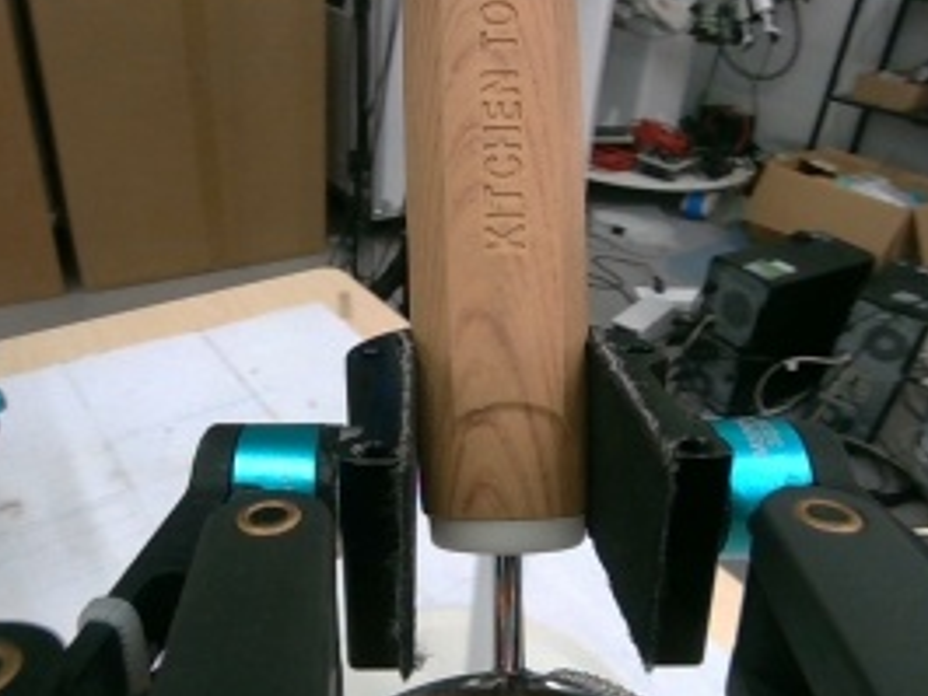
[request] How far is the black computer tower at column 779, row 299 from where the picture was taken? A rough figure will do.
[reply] 1707 mm
